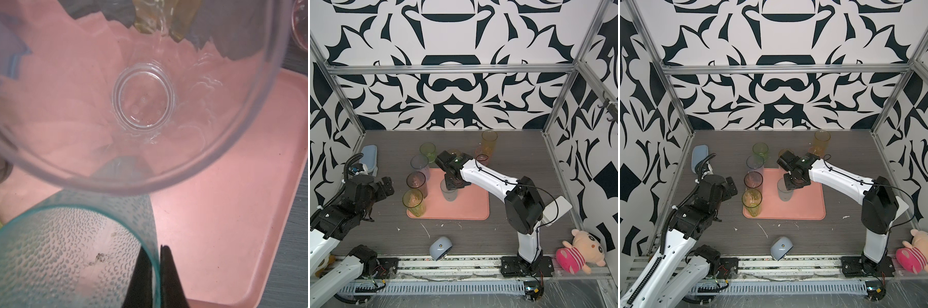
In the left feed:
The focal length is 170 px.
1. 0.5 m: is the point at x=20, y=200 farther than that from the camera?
No.
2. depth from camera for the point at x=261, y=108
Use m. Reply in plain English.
Its depth is about 0.176 m.
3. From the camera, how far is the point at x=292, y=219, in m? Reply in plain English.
0.196 m from the camera.
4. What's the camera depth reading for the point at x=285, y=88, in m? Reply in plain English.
I'd say 0.172 m.
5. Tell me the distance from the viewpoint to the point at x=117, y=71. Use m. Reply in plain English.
I'd estimate 0.171 m.
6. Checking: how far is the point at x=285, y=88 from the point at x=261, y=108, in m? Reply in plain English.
My estimate is 0.030 m.
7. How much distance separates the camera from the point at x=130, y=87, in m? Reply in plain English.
Somewhere near 0.173 m.
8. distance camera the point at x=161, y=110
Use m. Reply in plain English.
Roughly 0.177 m from the viewpoint.
